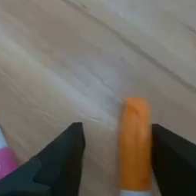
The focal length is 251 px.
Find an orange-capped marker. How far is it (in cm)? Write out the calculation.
Location: (134, 151)
Edges: (118, 162), (151, 162)
Apparent size = 151 − 118 = 33 px
Physical size ≈ 1.3 cm
Depth = focal length × physical size ÷ apparent size = 251 × 1.3 ÷ 33 = 9.9 cm
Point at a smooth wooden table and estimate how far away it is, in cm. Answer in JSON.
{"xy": [191, 19], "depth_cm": 11.8}
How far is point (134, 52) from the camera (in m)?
0.112
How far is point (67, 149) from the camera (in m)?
0.079
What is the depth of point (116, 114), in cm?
10.5
